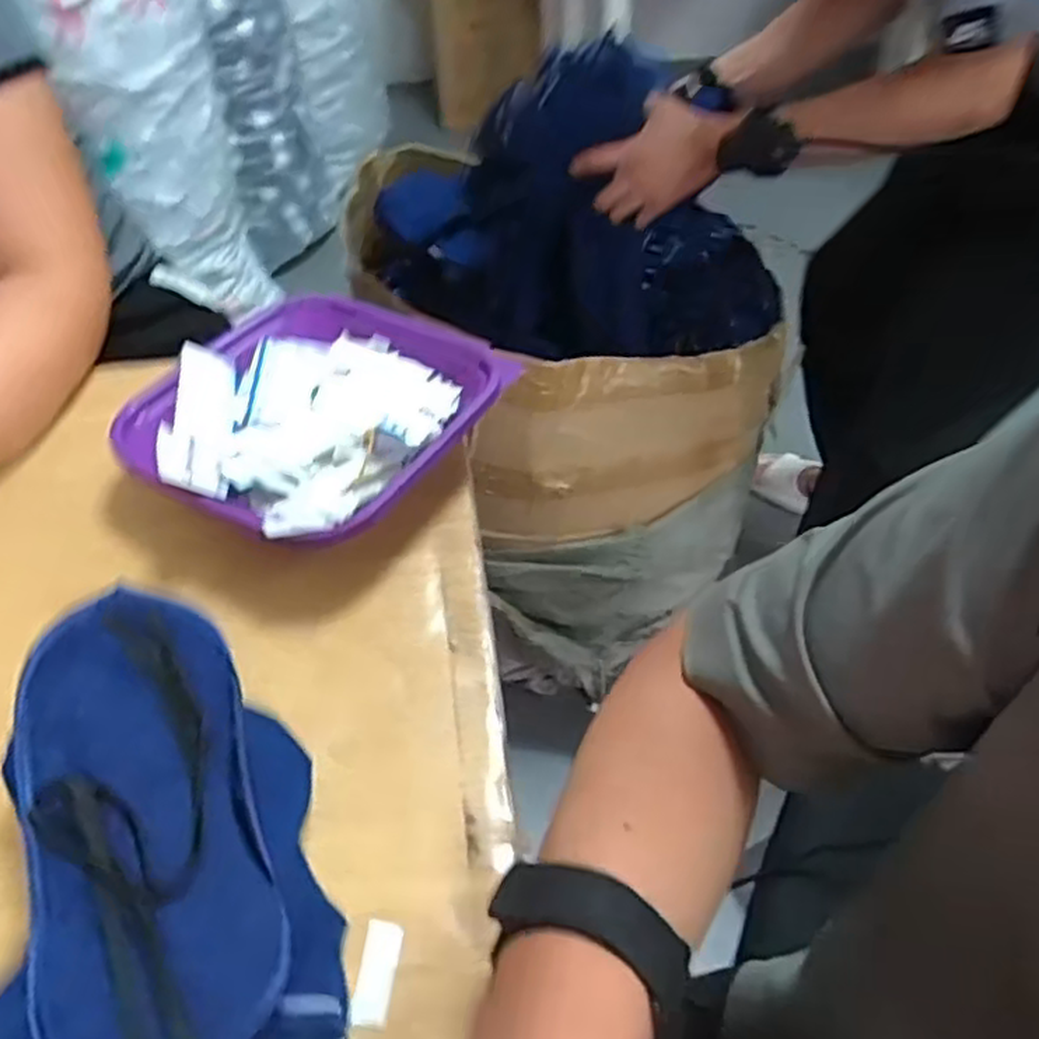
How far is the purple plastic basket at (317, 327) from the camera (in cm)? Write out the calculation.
Edge pixels: (118, 412), (486, 412)
Physical size ≈ 22.1 cm
Apparent size = 486 - 118 = 368 px
Focal length ≈ 820 px
Depth = focal length × physical size / apparent size = 820 × 22.1 / 368 = 49.2 cm
